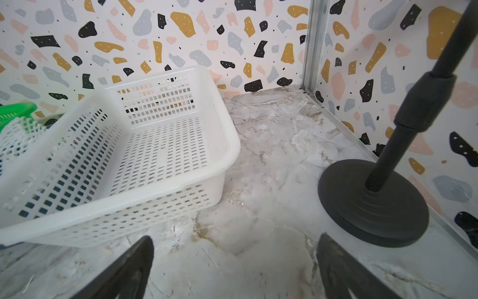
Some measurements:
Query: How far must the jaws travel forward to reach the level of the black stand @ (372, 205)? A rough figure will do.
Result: 9 centimeters or so.
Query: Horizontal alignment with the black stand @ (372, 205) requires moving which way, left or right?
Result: My answer: right.
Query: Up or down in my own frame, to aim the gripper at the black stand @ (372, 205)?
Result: You'd move down.
